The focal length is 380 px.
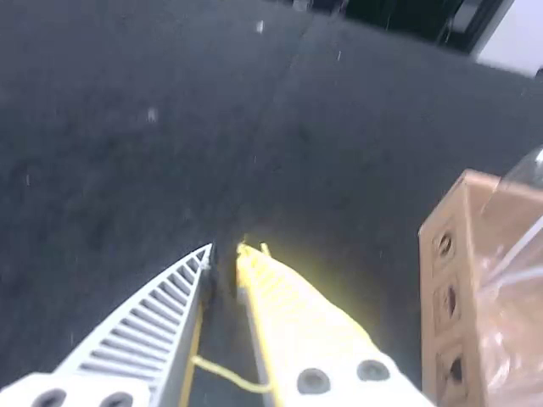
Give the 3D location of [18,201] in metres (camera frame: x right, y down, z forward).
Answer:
(-0.135, 0.001, 0.215)

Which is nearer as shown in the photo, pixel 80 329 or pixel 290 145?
pixel 80 329

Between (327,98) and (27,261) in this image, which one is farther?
(327,98)

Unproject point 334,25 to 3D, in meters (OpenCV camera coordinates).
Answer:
(0.072, -0.171, 0.383)

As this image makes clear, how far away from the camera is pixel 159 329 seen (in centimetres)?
9.1

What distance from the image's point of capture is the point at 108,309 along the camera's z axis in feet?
0.60

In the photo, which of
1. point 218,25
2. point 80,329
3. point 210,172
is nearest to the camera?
point 80,329

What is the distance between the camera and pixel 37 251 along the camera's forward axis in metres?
0.20

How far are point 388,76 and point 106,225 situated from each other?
0.26 m

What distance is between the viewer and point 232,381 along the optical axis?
0.17m

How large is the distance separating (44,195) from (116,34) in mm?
178

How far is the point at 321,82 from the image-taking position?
1.054 ft

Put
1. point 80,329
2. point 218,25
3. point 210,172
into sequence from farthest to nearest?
point 218,25 → point 210,172 → point 80,329

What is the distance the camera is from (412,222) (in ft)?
0.78

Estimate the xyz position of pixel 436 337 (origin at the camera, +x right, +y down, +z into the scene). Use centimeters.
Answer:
(8.0, 6.3, 17.7)

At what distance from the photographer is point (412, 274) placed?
0.707 ft

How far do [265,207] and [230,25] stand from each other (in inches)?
8.47

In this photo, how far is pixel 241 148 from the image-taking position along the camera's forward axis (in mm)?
262

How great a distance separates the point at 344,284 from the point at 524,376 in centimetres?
9.1

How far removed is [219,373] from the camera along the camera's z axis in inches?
6.77

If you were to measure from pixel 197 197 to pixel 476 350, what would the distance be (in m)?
0.16

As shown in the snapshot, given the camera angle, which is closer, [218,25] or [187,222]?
[187,222]

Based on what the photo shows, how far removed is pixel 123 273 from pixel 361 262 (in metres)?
0.13
